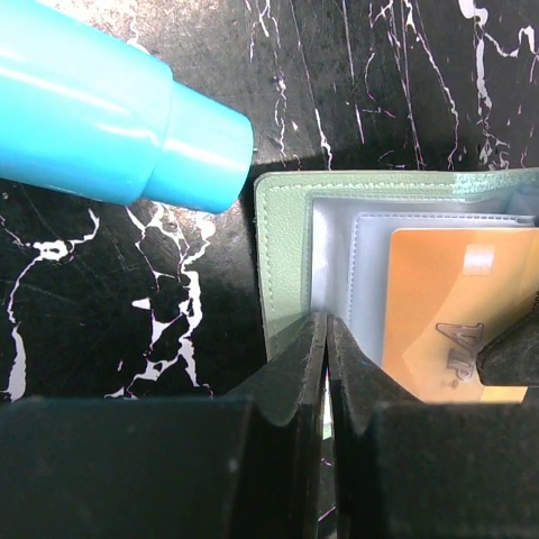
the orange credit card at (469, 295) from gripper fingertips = 5 centimetres
